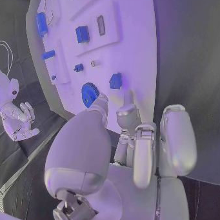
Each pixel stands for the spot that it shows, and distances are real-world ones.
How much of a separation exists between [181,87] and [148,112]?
2.66 inches

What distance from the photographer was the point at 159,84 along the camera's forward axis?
12.0cm

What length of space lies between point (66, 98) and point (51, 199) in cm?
72.8

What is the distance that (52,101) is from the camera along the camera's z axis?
0.515 metres

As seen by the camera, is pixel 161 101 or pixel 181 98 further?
pixel 161 101

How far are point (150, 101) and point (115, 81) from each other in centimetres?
6.5

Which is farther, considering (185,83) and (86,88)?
(86,88)

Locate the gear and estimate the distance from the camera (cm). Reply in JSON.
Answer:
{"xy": [89, 94], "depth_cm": 20.0}

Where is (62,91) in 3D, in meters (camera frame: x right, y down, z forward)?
(-0.193, -0.062, 0.326)

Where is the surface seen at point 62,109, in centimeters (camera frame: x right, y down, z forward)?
(-26.2, -0.5, 44.4)

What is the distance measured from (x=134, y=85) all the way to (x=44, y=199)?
37.64 inches

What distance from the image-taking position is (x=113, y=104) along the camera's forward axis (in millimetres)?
192

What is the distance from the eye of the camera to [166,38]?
86mm

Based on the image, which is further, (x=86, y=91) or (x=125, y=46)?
(x=86, y=91)

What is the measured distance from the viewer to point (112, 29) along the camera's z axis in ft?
0.356

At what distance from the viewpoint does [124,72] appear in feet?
0.466

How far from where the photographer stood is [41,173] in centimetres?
68.5

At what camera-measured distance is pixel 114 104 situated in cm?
19.0
